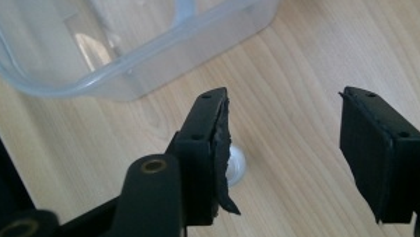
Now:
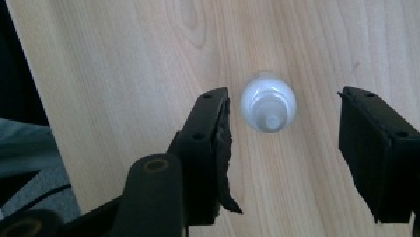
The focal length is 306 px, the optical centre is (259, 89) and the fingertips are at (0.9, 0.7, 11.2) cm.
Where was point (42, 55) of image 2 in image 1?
[40, 183]
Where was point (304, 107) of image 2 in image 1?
[262, 161]
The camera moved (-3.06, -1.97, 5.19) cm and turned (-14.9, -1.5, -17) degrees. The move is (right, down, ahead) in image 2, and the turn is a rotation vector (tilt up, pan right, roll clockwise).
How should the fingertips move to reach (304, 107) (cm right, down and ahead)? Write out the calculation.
Same point in image 1: (262, 161)
Lens distortion: small
Without the rotation = (262, 161) rotated by (14.9, 1.5, 17) degrees = (261, 80)
Disparity in x = 261 − 304 = -43 px
Pixels from centre = 261 − 259 = 2 px
Depth = (focal length × move right − pixels from centre × move ahead) / disparity = (306 × (-3.06) − 2 × 5.19) / (-43) = (-936.36 − 10.38) / (-43) = -946.74 / (-43) = 22.0 cm
Right of the camera = (x − centre x) × depth / focal length = (304 − 259) × 22.0 / 306 = 3.2 cm
Down from the camera = (y − centre y) × depth / focal length = (107 − 89) × 22.0 / 306 = 1.3 cm
From the fingertips = (right, down, depth) − fingertips = (3.2, 1.3, 22.0) − (0.9, 0.7, 11.2) = (2.3, 0.6, 10.8) cm
Between the fingers? no
